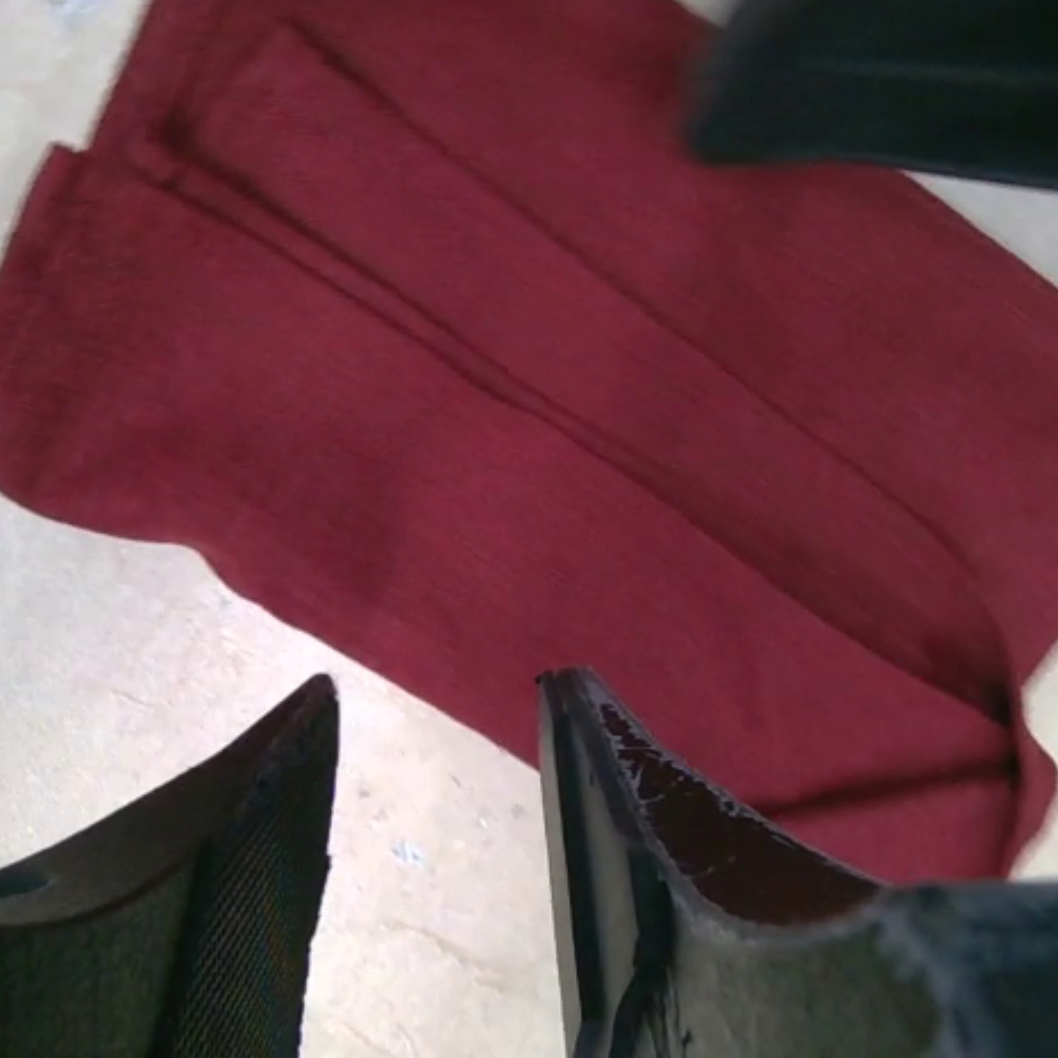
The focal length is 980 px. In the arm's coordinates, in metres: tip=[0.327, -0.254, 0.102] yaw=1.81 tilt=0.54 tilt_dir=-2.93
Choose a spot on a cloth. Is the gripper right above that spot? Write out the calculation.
Cloth: at (552, 398)
Spot straight below the gripper: (462, 547)
Offset right in the image ~ 0.019 m
Offset up in the image ~ 0.032 m
Image right, in the arm's axes = (cos(yaw), sin(yaw)) = (cos(1.81), sin(1.81)) = (-0.237, 0.972)
Image up, in the arm's axes = (-sin(yaw), cos(yaw)) = (-0.972, -0.237)
Move = offset right * image right + offset up * image up = 0.019 * (-0.237, 0.972) + 0.032 * (-0.972, -0.237) = (-0.036, 0.011) m
New position = tip + move = (0.327, -0.254) + (-0.036, 0.011) = (0.291, -0.243) m
Length of the move = sqrt((-0.036)**2 + 0.011**2) = 0.038 m
Lined up (within 0.02 m)? 0.038 >= 0.02, so no
